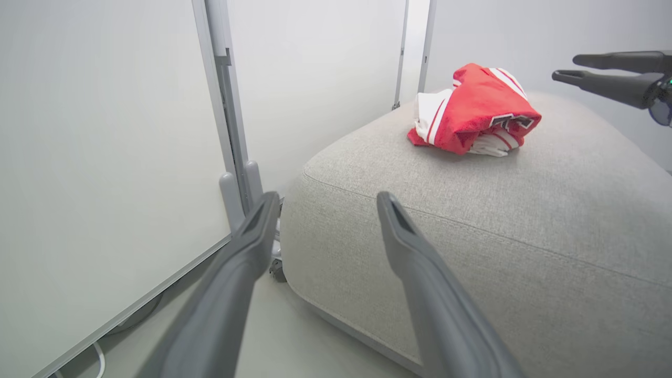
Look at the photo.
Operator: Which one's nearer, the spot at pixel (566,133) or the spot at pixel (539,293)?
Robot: The spot at pixel (539,293).
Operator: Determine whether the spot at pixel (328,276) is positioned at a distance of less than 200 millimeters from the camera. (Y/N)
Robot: N.
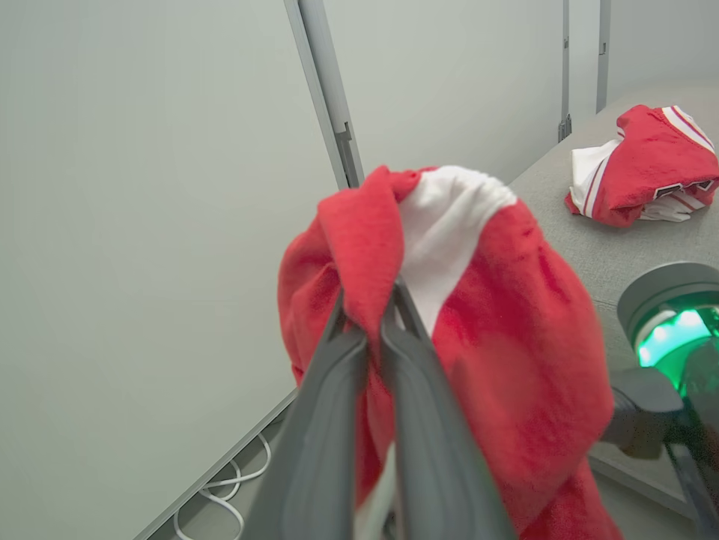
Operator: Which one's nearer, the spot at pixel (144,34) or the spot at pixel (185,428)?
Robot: The spot at pixel (144,34).
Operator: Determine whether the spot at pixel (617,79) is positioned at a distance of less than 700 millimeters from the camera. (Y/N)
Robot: N.
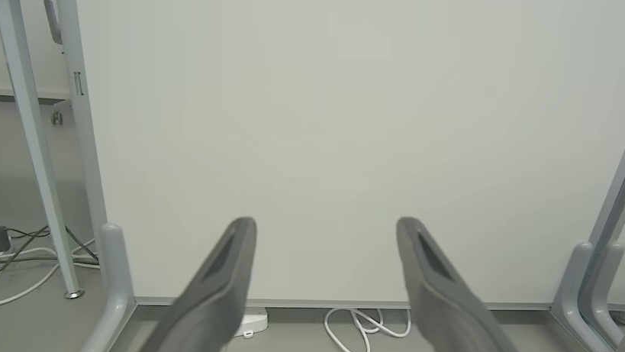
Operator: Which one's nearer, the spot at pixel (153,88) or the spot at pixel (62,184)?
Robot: The spot at pixel (153,88).
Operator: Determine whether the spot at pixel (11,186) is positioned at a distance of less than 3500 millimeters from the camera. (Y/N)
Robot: Y.
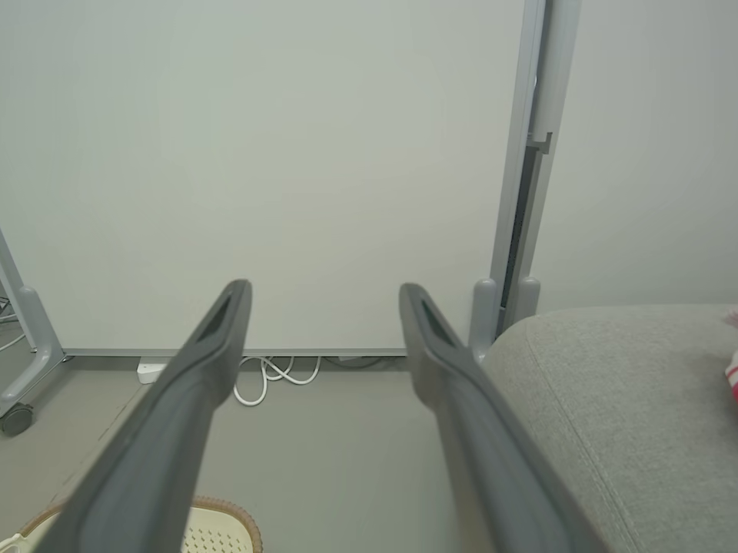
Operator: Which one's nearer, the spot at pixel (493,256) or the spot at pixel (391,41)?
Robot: The spot at pixel (391,41).
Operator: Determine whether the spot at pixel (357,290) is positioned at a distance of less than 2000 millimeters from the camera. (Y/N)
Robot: Y.
